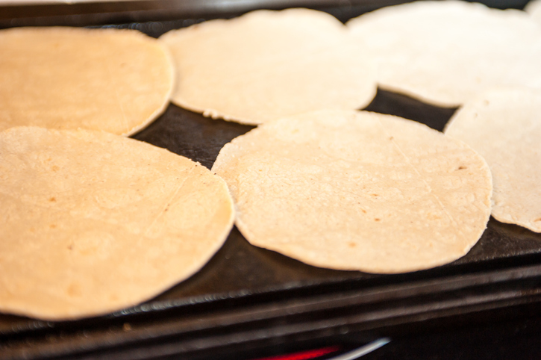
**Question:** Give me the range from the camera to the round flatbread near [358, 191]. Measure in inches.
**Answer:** Roughly 11.5 in.

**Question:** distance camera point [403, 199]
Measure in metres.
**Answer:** 0.290 m or so.

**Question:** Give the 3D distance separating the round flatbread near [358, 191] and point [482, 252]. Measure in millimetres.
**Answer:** Best guess: 70 mm.

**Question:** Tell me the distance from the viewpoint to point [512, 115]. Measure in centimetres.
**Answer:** That's 35.1 cm.

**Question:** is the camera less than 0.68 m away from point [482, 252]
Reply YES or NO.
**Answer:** YES

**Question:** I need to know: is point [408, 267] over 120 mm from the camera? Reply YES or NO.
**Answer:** YES

